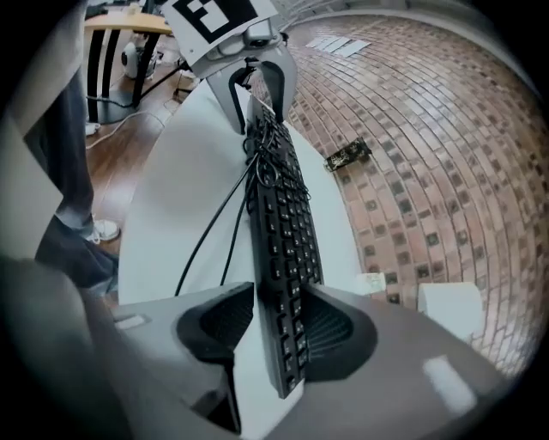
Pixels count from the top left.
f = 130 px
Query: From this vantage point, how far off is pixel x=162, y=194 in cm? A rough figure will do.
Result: 9
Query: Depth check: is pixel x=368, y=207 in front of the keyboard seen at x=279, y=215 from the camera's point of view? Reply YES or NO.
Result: NO
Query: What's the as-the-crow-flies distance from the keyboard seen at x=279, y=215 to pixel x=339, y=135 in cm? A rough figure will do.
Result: 70
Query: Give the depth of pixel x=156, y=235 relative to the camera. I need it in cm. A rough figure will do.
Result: 8
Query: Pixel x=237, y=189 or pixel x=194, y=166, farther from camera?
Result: pixel x=237, y=189
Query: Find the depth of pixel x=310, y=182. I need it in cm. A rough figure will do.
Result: 32
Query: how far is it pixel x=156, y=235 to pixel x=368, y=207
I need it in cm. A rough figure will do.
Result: 60
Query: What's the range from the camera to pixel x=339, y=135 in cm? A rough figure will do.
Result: 58
